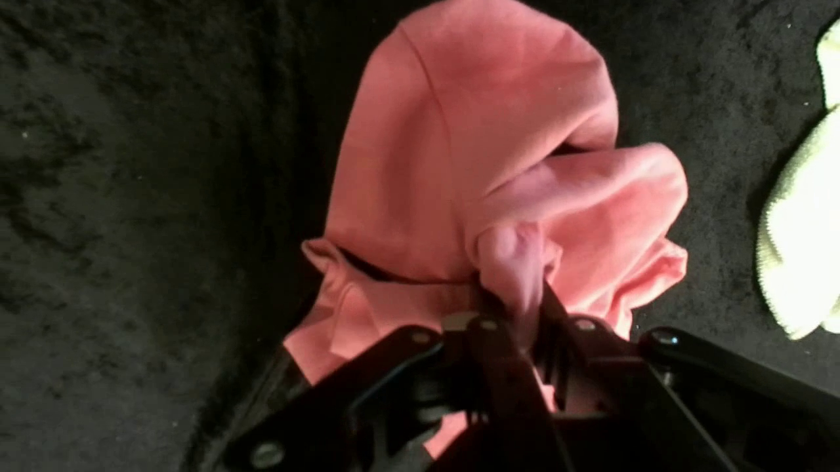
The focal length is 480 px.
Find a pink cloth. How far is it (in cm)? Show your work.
Pixel: (462, 202)
Edge pixels: (331, 198), (668, 149)
Apparent span = √((668 - 331)² + (198 - 149)²) = 341 px
True span ≈ 11.2 cm
Depth = focal length × true span / apparent span = 480 × 11.2 / 341 = 15.8 cm
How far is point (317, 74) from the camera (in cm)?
17.9
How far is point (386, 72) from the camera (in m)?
0.149
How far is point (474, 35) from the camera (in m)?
0.144
